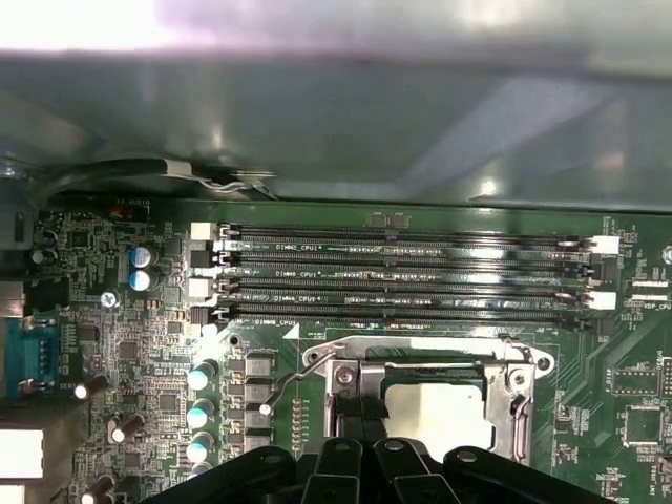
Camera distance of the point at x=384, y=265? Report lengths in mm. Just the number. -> 168
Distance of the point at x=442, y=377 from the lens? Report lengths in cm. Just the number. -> 16.6
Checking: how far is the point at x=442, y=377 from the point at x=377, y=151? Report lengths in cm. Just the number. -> 10.3
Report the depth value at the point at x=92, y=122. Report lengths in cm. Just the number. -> 8.6
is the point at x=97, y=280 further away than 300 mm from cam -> no
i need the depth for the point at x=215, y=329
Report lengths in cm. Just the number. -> 16.1
